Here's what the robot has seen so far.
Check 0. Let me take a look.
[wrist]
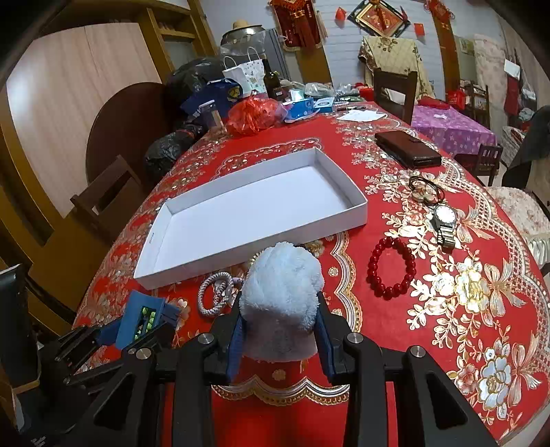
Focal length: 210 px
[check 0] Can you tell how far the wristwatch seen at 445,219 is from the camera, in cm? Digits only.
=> 20
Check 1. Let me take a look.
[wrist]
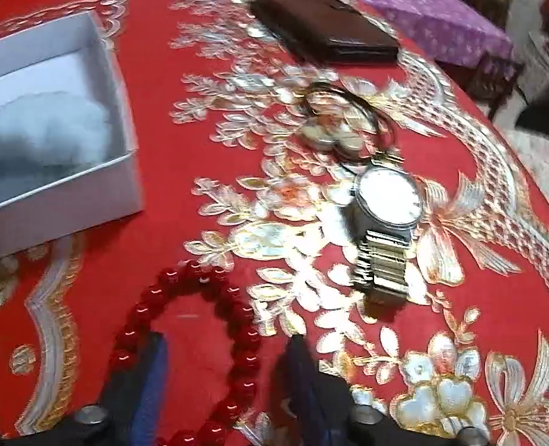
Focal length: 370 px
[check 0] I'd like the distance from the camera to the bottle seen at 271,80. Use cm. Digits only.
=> 79
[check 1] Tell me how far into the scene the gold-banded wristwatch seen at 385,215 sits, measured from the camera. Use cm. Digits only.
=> 16
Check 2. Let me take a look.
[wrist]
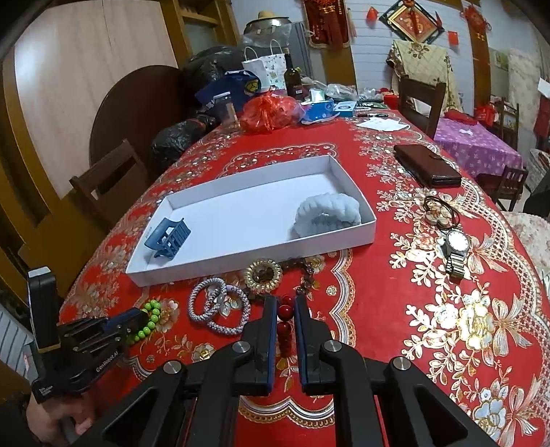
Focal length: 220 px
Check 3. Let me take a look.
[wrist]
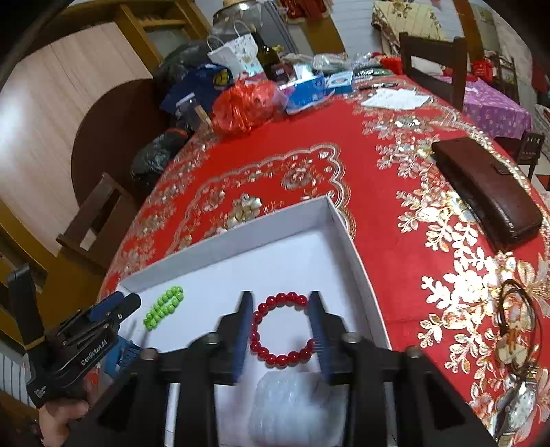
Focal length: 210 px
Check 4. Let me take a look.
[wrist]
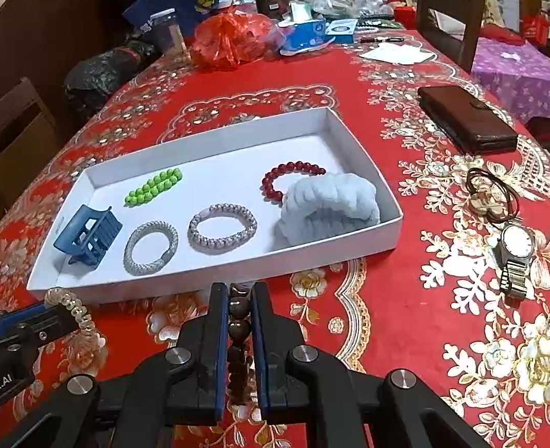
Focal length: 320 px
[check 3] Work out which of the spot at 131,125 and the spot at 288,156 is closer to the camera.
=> spot at 288,156
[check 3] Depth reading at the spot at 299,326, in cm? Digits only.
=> 16
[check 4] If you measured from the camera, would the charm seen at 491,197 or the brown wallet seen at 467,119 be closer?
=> charm
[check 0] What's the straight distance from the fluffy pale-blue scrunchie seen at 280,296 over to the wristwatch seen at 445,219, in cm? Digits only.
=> 24
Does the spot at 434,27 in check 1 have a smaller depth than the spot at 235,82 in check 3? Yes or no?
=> no
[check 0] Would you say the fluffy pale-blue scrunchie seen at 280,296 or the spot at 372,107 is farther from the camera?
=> spot at 372,107
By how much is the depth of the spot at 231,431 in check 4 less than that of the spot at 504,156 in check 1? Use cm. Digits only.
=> 6
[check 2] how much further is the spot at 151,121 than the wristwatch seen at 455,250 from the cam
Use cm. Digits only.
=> 91
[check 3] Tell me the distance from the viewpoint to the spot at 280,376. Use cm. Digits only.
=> 11
